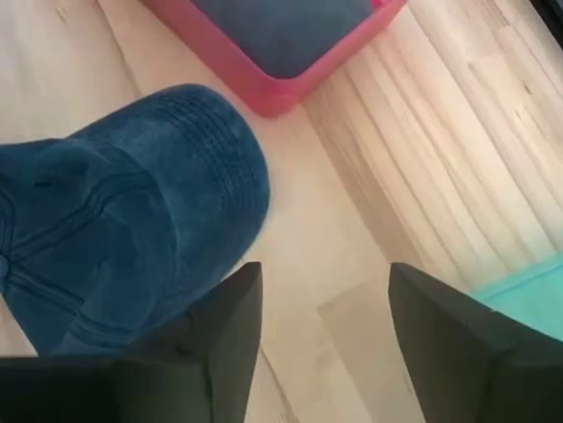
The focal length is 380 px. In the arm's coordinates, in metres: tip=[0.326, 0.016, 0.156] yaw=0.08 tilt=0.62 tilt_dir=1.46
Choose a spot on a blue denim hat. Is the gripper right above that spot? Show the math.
Blue denim hat: at (107, 216)
Where the gripper would land: (277, 298)
Error right in the picture ≈ -0.102 m
Error up in the picture ≈ 0.042 m
Picture right, in the arm's axes = (cos(yaw), sin(yaw)) = (cos(0.08), sin(0.08)) = (0.997, 0.080)
Picture up, in the arm's axes = (-sin(yaw), cos(yaw)) = (-0.080, 0.997)
Move = error right × picture right + error up × picture up = -0.102 × (0.997, 0.080) + 0.042 × (-0.080, 0.997) = (-0.105, 0.034) m
Goal = tip + move = (0.326, 0.016) + (-0.105, 0.034) = (0.221, 0.050) m
Distance to move = √((-0.105)² + 0.034²) = 0.110 m
Lined up (within 0.02 m)? 0.110 ≥ 0.02, so no
